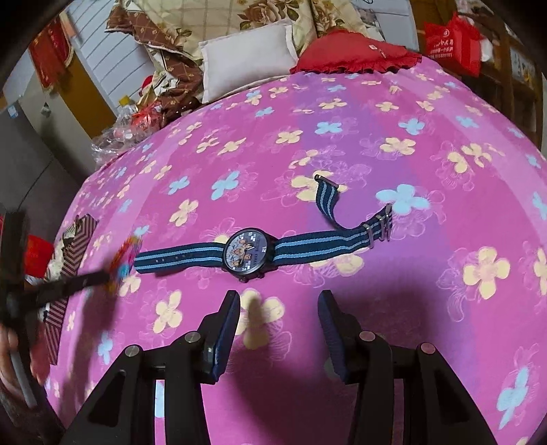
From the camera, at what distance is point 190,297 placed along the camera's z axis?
162 mm

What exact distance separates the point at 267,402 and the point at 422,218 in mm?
167

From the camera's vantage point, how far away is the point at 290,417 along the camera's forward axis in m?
0.092

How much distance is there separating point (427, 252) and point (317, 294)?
0.277ft

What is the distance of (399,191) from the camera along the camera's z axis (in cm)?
15.3

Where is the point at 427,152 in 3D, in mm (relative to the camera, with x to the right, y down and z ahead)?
(162, -96, 166)

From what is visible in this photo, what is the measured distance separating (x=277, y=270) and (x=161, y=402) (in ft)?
0.480

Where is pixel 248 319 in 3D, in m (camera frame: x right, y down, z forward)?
(-0.019, 0.052, 0.137)

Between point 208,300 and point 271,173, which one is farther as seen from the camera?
point 271,173

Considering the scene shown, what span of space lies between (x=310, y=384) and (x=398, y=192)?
0.159 meters

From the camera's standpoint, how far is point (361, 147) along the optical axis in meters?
0.198

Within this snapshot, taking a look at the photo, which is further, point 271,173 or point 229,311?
point 271,173

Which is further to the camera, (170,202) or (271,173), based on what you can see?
(170,202)

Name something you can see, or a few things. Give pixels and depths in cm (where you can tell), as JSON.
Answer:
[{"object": "watch", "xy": [248, 255], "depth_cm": 14.9}, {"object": "striped box", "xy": [74, 246]}, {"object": "red cushion", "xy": [352, 51]}, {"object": "red bag", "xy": [451, 41]}, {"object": "white pillow", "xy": [246, 58]}]

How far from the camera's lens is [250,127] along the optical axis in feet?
1.011

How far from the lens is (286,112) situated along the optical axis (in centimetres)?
30.6

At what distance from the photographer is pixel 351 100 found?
27.5 cm

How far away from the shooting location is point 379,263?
128 mm
